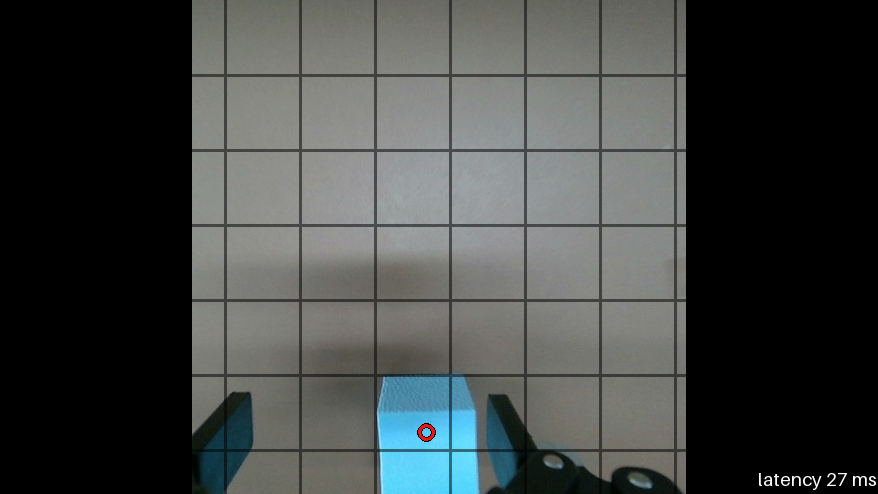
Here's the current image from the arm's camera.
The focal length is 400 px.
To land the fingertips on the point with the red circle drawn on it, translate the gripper 2.8 cm to the right, 5.2 cm down and 6.9 cm forward.
